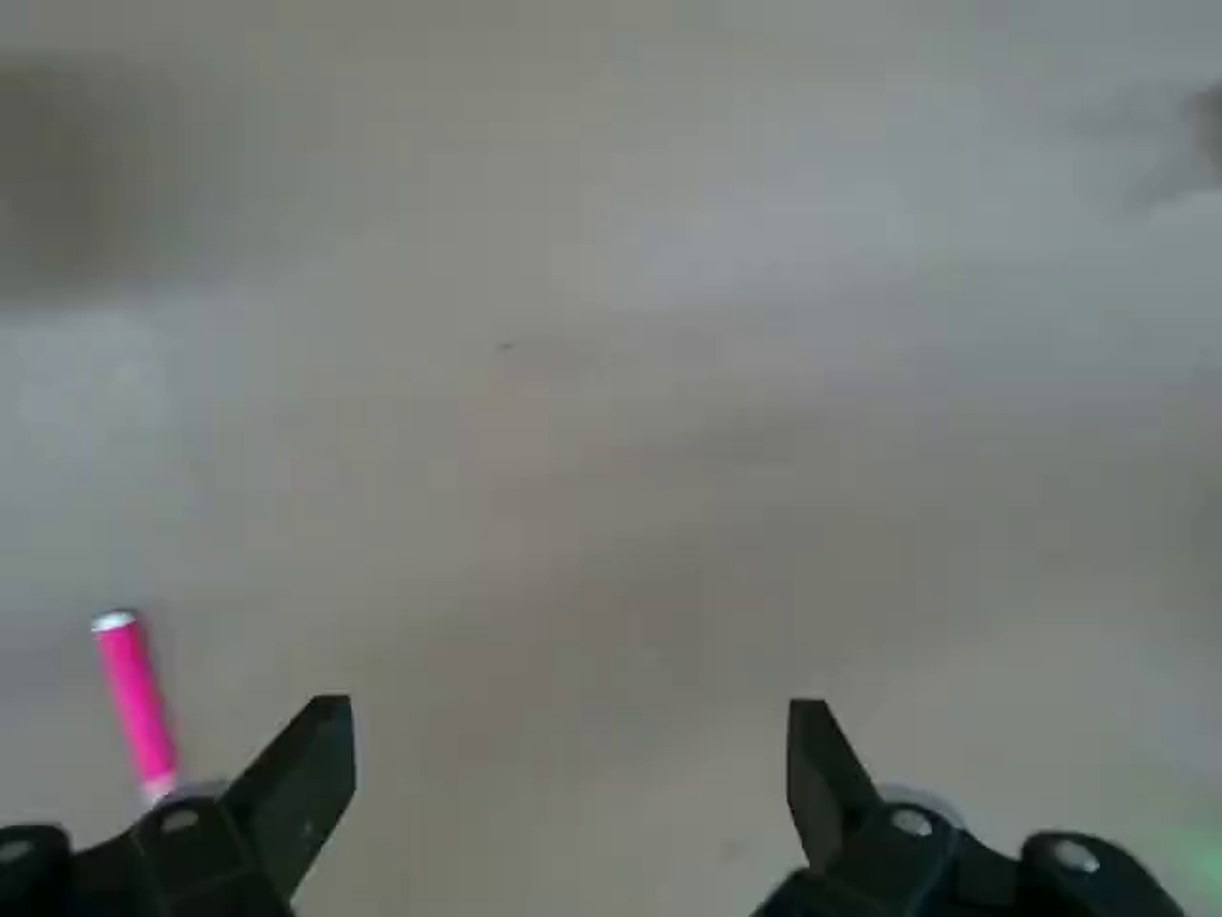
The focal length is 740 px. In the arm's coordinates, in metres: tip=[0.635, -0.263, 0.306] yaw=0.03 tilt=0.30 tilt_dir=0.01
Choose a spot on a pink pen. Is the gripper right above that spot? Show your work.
Pink pen: at (132, 698)
Where the gripper would land: (458, 488)
Offset right in the image ≈ -0.182 m
Offset up in the image ≈ -0.109 m
Image right, in the arm's axes = (cos(yaw), sin(yaw)) = (cos(0.03), sin(0.03)) = (1.000, 0.030)
Image up, in the arm's axes = (-sin(yaw), cos(yaw)) = (-0.030, 1.000)
Move = offset right × image right + offset up × image up = -0.182 × (1.000, 0.030) + (-0.109) × (-0.030, 1.000) = (-0.179, -0.114) m
New position = tip + move = (0.635, -0.263) + (-0.179, -0.114) = (0.456, -0.377) m
Length of the move = √((-0.179)² + (-0.114)²) = 0.212 m
Lined up (within 0.02 m)? 0.212 ≥ 0.02, so no
